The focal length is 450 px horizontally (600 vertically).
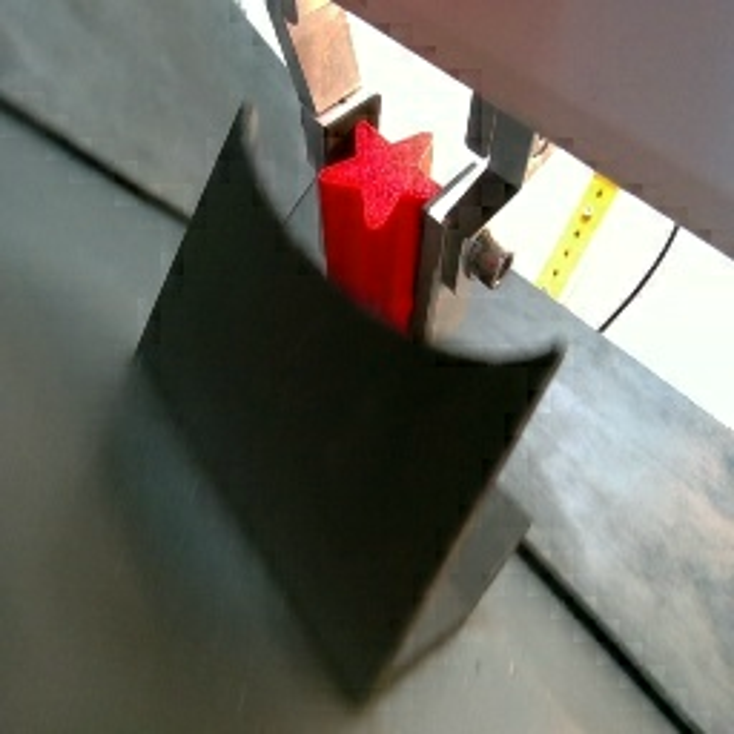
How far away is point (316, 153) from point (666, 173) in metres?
0.091

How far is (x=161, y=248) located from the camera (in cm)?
28.7

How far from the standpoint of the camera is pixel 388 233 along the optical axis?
0.371ft

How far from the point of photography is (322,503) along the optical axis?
0.375 feet

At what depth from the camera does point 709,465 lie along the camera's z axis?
1.097 ft

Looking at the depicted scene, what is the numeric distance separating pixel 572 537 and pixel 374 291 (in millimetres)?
247

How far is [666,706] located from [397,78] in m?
0.645

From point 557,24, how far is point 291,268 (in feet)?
0.269

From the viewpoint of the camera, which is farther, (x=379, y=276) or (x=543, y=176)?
(x=543, y=176)

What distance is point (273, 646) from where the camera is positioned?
0.099m

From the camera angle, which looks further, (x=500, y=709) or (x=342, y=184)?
(x=500, y=709)

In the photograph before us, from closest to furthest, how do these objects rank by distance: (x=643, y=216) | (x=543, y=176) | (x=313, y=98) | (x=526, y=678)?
(x=313, y=98) < (x=526, y=678) < (x=643, y=216) < (x=543, y=176)

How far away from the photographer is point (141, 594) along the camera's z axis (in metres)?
0.087

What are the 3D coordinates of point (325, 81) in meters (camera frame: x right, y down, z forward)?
(-0.009, -0.059, 0.122)

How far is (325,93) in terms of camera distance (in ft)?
0.406

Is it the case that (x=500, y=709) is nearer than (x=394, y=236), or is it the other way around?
(x=394, y=236)

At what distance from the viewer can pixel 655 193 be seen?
2.52 inches

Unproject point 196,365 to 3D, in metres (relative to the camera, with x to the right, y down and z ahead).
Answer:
(-0.052, -0.001, 0.145)

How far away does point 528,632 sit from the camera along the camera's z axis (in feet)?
0.678

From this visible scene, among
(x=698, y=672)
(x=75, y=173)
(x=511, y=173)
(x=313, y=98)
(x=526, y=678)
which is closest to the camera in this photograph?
(x=511, y=173)

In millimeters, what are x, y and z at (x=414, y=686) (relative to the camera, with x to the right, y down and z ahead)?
(15, 64, 120)

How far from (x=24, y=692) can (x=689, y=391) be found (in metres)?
0.543

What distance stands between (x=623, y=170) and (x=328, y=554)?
0.087 meters
